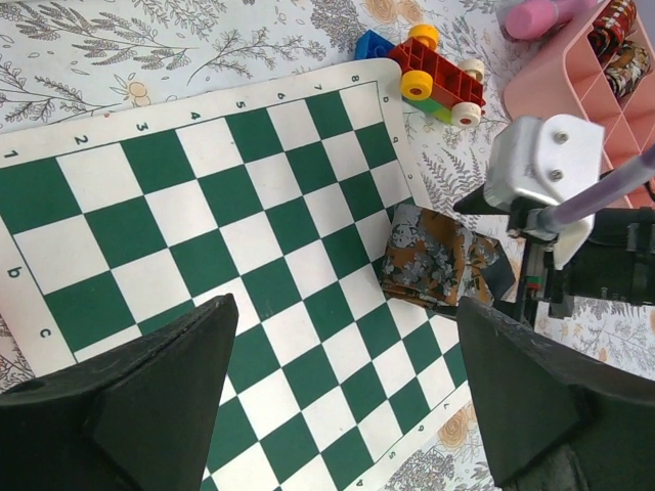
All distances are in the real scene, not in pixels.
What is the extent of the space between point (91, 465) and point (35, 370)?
0.223 metres

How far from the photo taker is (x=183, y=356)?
0.104 meters

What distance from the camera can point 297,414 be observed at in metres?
0.327

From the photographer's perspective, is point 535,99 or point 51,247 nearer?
point 51,247

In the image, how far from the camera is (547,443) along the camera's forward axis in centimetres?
7.8

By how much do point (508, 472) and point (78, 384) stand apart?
9.1cm

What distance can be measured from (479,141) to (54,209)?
1.318 feet

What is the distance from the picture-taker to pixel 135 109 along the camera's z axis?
29.5cm

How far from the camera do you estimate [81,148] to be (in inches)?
10.87

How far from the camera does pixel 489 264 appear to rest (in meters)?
0.435

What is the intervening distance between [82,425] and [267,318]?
0.259 meters

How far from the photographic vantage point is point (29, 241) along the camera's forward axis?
0.843 feet

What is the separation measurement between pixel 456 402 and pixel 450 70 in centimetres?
31.4

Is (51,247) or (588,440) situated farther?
(51,247)

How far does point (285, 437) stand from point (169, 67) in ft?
0.903

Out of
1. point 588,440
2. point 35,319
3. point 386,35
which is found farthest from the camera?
point 386,35

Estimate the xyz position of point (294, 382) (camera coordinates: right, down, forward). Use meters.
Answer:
(-0.024, 0.102, 0.329)

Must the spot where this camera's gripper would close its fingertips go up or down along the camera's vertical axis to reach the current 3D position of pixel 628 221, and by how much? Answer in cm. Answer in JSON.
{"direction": "up", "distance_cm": 3.4}

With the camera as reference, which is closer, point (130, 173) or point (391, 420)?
point (130, 173)

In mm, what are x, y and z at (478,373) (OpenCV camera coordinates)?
(43, 36, 121)

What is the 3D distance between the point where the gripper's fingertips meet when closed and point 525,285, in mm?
133

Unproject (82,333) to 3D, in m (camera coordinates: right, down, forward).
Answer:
(-0.144, 0.052, 0.264)

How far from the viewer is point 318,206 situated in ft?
1.177

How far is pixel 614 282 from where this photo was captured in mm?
241

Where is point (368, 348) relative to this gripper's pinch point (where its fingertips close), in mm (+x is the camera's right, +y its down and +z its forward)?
(29, 66, 218)

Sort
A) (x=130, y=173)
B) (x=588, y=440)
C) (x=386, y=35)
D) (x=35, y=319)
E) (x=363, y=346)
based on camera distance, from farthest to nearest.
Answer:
(x=386, y=35) → (x=363, y=346) → (x=130, y=173) → (x=35, y=319) → (x=588, y=440)

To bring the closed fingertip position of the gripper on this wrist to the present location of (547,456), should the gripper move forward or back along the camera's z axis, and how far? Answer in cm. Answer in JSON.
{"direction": "back", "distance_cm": 7.0}
